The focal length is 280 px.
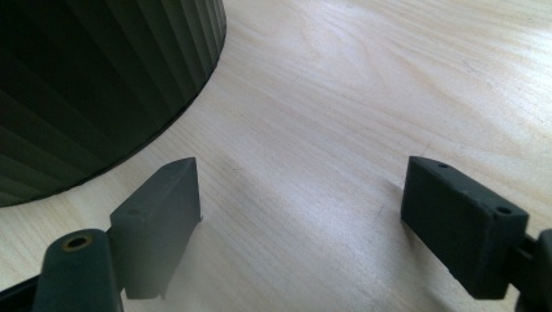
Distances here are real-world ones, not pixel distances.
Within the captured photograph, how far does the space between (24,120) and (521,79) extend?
0.642 feet

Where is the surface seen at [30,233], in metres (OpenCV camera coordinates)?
(-0.097, 0.031, 0.112)

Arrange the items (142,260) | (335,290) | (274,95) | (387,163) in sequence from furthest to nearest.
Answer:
(274,95) → (387,163) → (335,290) → (142,260)

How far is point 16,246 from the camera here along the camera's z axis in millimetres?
110

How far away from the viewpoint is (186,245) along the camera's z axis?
0.105 m

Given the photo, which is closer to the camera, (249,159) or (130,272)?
(130,272)

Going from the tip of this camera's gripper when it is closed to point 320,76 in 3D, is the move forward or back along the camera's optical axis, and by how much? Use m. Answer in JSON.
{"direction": "forward", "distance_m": 0.027}

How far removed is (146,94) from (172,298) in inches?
2.98

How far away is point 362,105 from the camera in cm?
12.9

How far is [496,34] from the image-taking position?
14.3cm

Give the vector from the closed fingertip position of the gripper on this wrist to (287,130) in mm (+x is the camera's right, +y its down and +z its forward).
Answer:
(-4, -19, 13)

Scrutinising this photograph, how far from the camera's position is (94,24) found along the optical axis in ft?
0.265

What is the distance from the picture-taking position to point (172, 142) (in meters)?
0.127

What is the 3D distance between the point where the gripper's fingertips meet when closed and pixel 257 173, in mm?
17

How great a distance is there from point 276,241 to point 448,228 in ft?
0.182

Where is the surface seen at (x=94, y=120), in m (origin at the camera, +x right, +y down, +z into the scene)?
(-0.064, -0.013, 0.100)

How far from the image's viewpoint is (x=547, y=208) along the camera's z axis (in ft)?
0.331

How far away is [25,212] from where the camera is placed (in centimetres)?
11.6

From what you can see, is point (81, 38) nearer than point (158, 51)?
Yes

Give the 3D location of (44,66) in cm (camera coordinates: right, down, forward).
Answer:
(-6.5, -2.5, 7.9)

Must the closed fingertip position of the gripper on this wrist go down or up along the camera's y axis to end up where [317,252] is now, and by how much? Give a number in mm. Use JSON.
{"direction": "down", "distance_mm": 26}

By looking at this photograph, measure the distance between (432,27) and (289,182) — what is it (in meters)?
0.117

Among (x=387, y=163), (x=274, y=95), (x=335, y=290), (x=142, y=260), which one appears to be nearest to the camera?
(x=142, y=260)

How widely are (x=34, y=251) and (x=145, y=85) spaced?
7.4cm

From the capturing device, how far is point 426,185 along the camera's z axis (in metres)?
0.078

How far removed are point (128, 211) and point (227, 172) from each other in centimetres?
5.5

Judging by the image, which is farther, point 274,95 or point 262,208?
point 274,95
